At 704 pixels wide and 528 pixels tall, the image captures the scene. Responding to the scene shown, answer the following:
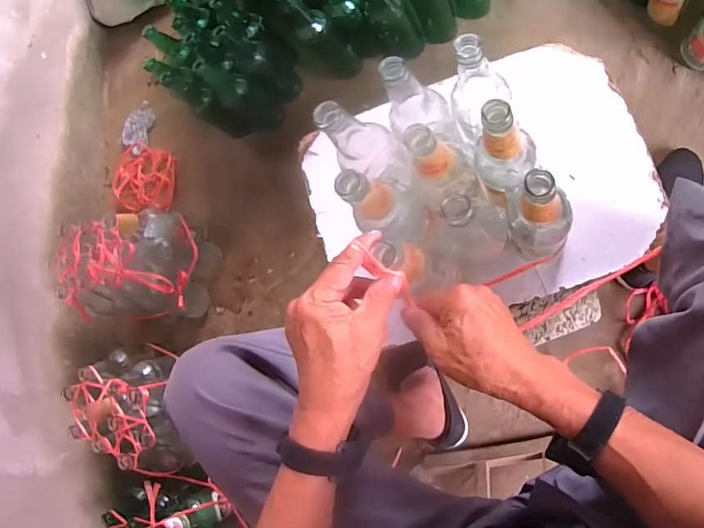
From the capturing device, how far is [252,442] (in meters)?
0.45

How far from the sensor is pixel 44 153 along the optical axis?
97.3cm

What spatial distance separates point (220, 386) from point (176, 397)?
5.2 centimetres

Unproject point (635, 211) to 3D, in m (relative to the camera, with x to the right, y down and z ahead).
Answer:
(0.357, -0.069, 0.571)

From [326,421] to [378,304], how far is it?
9.9 cm

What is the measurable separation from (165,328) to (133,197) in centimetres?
33.0

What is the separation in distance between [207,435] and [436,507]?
0.24m

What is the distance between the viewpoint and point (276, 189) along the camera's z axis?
3.249ft

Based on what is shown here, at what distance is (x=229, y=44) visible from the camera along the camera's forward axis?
0.82 meters

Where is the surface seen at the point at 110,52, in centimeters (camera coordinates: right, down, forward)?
(-68.5, -58.4, 121.4)

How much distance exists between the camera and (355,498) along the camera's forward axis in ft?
1.54

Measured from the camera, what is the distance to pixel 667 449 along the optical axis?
0.30 meters

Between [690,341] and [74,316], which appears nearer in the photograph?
[690,341]

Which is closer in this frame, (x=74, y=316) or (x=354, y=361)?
(x=354, y=361)

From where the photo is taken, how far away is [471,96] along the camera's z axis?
49.2cm

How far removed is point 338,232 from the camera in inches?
27.57

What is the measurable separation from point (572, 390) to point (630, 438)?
0.06 m

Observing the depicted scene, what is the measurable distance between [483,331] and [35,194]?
978mm

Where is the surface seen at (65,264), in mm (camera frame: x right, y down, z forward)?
(-528, -3, 827)

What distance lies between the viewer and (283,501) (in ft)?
1.18
